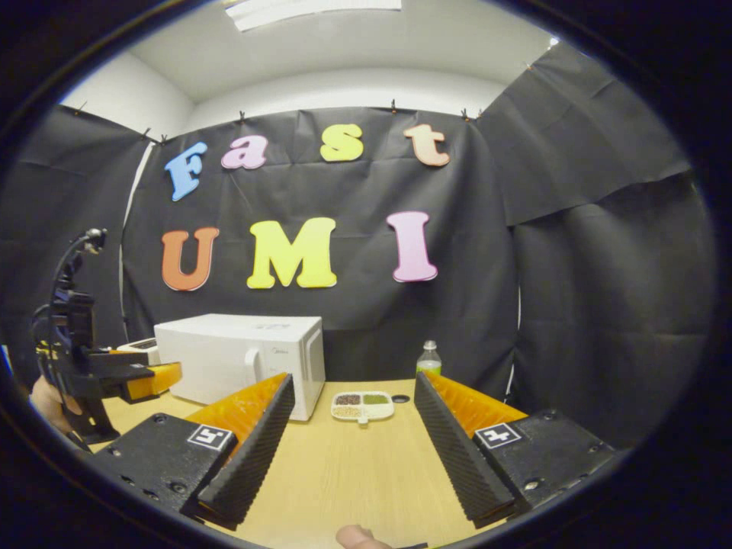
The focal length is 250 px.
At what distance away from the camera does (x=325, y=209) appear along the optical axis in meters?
0.902

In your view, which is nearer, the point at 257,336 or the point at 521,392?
the point at 257,336

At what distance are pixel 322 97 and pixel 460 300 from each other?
4.357ft

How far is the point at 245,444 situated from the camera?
0.064 metres

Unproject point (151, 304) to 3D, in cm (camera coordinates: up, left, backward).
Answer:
(-15.4, 98.6, -79.2)

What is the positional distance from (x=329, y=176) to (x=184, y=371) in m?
0.927

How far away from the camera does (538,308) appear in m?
0.682

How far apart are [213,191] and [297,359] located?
0.924 meters

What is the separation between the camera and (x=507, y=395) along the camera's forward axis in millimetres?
783

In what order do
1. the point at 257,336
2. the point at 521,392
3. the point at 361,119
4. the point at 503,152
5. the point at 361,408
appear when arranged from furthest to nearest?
the point at 361,119
the point at 503,152
the point at 521,392
the point at 361,408
the point at 257,336

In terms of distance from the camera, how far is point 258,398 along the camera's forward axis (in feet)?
0.352

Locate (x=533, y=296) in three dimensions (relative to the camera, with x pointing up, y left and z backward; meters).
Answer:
(-0.082, -0.596, -0.713)

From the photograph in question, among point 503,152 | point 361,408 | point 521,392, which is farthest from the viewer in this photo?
point 503,152

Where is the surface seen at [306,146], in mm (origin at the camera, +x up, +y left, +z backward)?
(645, 249, -921)

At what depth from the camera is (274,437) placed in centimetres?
8.9

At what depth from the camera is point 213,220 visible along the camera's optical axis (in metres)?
0.873

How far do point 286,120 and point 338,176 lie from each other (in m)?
0.498

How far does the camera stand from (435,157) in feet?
2.988

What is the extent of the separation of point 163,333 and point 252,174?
802 mm

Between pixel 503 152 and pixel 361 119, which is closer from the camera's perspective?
pixel 503 152

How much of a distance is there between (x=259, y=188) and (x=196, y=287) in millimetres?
545

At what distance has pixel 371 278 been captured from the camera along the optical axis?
0.853 metres

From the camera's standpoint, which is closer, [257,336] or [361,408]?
[257,336]
